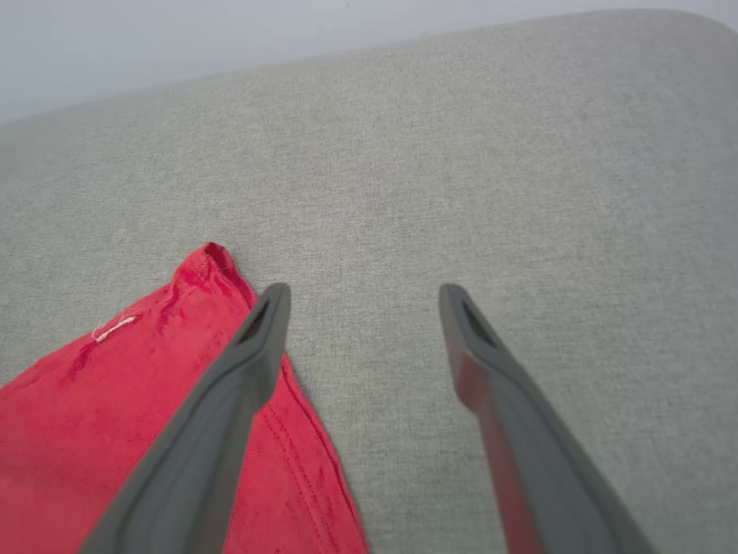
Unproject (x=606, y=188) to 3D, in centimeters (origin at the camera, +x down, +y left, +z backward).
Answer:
(-5.1, -13.8, -21.9)

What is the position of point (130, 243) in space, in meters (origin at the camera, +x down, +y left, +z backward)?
(-0.023, 0.163, -0.248)

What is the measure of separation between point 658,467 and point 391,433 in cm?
11.2

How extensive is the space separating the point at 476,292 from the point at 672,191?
0.431 ft

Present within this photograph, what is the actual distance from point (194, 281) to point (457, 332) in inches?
6.84

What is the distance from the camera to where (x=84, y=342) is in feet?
0.688

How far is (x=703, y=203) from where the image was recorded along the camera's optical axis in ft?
0.679

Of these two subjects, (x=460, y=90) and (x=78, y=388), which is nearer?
(x=78, y=388)

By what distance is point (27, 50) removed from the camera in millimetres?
465

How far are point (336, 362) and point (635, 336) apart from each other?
0.472ft

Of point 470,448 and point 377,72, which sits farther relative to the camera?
point 377,72

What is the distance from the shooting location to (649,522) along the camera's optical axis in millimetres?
146

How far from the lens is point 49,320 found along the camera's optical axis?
22.9cm

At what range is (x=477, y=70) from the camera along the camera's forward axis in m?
0.287

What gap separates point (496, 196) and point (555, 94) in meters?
0.105

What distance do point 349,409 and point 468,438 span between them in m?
0.055

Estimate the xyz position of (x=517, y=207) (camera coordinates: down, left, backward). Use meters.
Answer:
(-0.041, -0.086, -0.219)

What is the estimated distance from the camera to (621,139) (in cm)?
23.6

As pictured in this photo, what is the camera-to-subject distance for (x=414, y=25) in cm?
45.9

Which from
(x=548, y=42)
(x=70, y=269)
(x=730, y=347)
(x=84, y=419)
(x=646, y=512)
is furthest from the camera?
(x=548, y=42)

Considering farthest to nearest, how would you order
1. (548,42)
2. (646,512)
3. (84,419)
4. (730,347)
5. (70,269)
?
(548,42) → (70,269) → (84,419) → (730,347) → (646,512)

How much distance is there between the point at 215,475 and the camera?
6.1 centimetres

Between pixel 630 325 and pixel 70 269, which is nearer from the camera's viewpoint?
pixel 630 325
